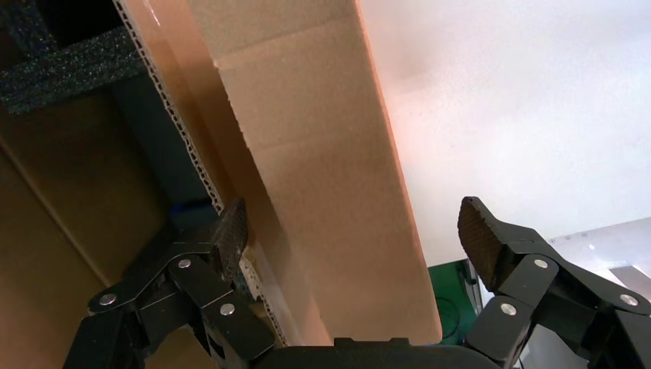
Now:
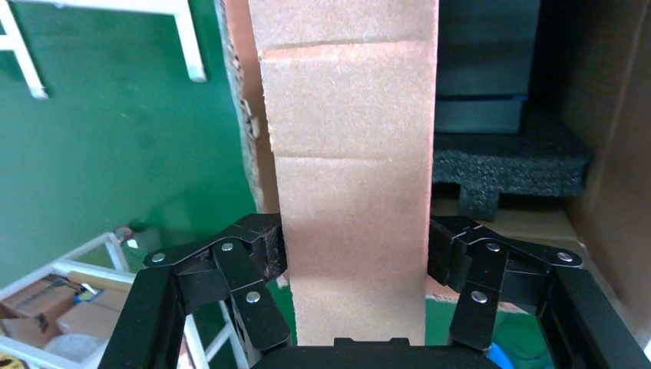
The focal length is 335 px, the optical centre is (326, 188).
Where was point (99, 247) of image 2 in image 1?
out of view
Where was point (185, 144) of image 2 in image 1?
hidden
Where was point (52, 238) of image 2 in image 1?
out of view
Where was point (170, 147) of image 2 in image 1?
hidden
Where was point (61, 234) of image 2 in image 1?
out of view
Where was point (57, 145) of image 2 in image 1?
out of view
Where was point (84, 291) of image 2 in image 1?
out of view
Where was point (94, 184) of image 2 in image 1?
out of view
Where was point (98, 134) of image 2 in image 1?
out of view
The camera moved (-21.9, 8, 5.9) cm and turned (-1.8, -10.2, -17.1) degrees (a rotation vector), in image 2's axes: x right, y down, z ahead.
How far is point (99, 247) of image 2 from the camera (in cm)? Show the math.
In image 1: out of view, so can't triangulate
Depth by eye ~ 165.3 cm
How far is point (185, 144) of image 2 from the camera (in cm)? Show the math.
In image 1: hidden, so can't triangulate
Depth by eye ~ 134.1 cm
